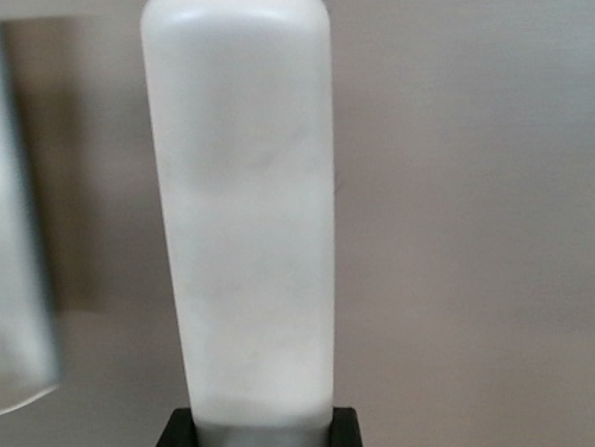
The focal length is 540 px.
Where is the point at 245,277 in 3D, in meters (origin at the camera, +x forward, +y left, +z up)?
(0.134, 0.013, -0.013)

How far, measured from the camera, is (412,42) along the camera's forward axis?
0.909 feet

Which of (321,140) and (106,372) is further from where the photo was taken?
(106,372)

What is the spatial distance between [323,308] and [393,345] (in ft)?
0.651

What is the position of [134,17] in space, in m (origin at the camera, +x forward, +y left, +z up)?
(0.291, 0.087, 0.110)

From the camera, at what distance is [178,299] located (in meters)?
0.143

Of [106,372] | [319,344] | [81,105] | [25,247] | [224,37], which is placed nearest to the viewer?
[224,37]

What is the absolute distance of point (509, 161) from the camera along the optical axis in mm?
290

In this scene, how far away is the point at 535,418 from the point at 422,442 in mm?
72

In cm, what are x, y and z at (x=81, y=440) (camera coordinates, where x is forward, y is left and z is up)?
(37.7, 15.3, -15.4)

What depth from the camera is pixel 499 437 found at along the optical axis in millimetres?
337

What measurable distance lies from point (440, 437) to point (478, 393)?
0.040 metres

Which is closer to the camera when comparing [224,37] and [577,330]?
[224,37]

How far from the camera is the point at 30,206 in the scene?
1.084ft

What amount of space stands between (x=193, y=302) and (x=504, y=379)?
254 millimetres

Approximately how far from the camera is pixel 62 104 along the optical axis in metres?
0.311

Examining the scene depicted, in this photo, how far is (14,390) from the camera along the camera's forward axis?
0.361 m

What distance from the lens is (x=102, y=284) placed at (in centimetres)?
34.2

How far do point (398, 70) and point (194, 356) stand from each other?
0.197m

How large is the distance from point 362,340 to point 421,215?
8.5 cm

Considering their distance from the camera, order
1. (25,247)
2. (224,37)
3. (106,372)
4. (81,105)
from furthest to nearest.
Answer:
(106,372) → (25,247) → (81,105) → (224,37)

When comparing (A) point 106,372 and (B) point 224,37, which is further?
(A) point 106,372

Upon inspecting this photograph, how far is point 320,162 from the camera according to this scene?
5.33 inches
